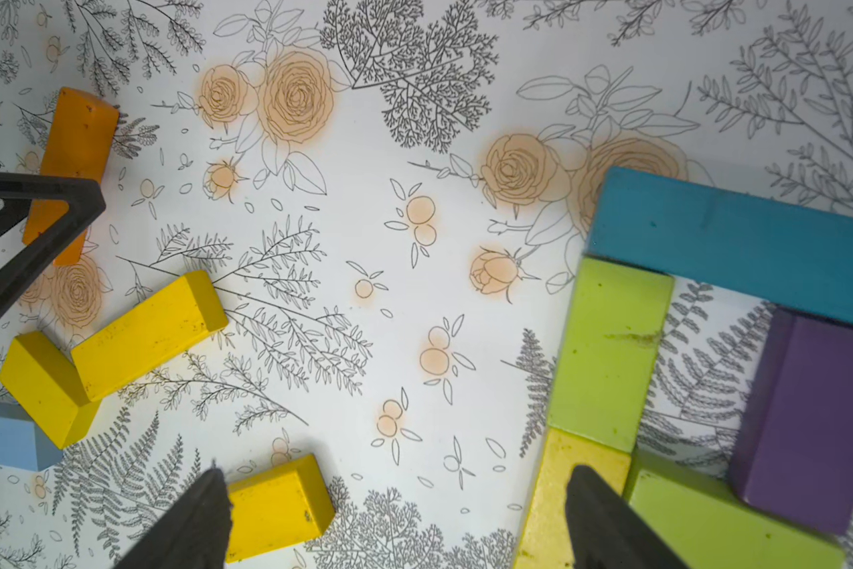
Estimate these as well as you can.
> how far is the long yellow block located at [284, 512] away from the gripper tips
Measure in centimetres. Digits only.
13.8
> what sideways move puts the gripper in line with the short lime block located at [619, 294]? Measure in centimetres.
right by 7.8
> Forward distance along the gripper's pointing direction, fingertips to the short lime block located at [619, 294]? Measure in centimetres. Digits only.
6.9
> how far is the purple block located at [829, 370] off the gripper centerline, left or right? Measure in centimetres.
right by 13.4
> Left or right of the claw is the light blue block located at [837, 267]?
right
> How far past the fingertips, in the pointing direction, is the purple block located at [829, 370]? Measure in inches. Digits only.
1.8
